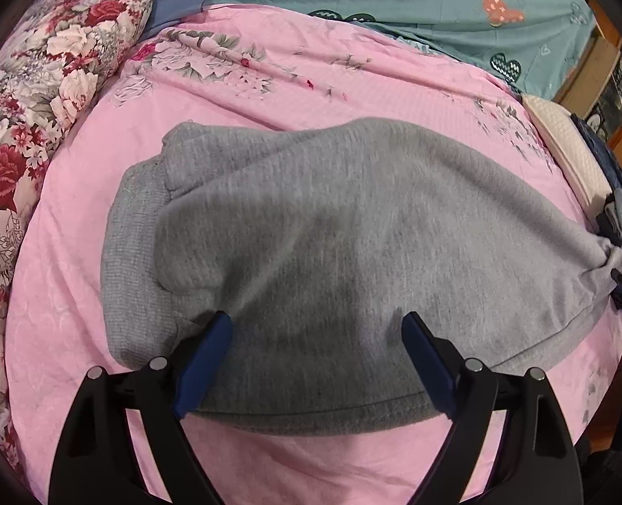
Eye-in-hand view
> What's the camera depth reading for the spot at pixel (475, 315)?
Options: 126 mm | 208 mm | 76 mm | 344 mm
126 mm
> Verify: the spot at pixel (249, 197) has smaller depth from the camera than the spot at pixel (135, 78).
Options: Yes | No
Yes
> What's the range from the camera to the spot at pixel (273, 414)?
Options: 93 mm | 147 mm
93 mm
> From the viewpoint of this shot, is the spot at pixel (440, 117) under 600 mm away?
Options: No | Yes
Yes
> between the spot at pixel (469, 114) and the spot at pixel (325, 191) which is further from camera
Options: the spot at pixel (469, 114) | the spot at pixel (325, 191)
the spot at pixel (469, 114)
